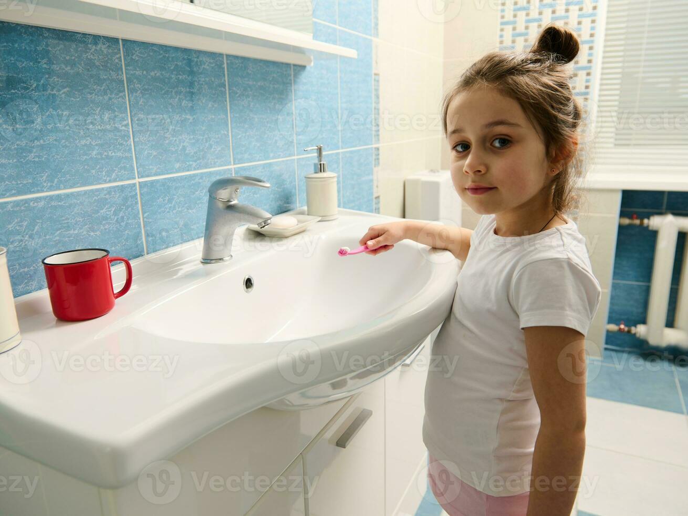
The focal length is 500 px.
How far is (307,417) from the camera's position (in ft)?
2.28

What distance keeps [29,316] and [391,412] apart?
68 centimetres

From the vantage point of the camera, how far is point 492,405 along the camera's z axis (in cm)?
75

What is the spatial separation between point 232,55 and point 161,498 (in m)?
0.82

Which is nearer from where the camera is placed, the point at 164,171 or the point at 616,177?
the point at 164,171

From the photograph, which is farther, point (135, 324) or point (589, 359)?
point (589, 359)

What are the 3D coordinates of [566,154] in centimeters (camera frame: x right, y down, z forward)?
(31, -14, 70)

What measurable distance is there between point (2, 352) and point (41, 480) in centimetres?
15

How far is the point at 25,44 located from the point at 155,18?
0.56ft

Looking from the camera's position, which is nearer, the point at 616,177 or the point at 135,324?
the point at 135,324

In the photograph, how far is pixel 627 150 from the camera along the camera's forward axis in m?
2.21

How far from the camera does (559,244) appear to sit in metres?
0.67

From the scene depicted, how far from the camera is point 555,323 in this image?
2.01 ft

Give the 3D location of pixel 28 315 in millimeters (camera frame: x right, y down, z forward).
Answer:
(-406, 74, 641)

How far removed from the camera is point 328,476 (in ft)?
2.56

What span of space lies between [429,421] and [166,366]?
50cm

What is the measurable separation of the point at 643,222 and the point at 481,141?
1771 mm

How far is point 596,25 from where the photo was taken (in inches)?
80.7

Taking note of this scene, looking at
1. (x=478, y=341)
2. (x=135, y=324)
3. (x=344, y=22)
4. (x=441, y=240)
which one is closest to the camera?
(x=135, y=324)

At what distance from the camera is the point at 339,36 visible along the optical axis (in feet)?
4.40

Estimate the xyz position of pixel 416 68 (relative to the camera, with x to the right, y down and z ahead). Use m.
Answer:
(0.27, -0.71, 1.90)

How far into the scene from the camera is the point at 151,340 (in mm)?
564

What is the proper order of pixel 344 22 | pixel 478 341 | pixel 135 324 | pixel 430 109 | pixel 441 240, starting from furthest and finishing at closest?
pixel 430 109
pixel 344 22
pixel 441 240
pixel 478 341
pixel 135 324
